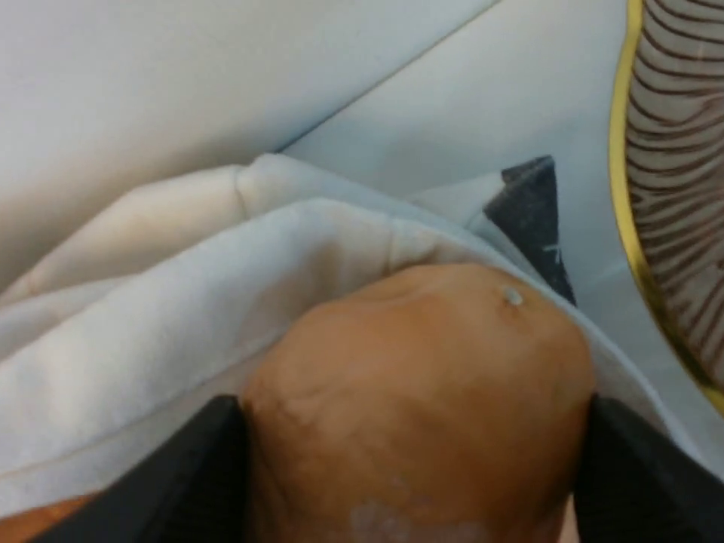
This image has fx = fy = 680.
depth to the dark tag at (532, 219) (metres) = 0.173
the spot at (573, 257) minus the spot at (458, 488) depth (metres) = 0.088
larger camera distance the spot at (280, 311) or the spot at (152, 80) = spot at (152, 80)
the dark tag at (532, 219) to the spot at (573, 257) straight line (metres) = 0.017
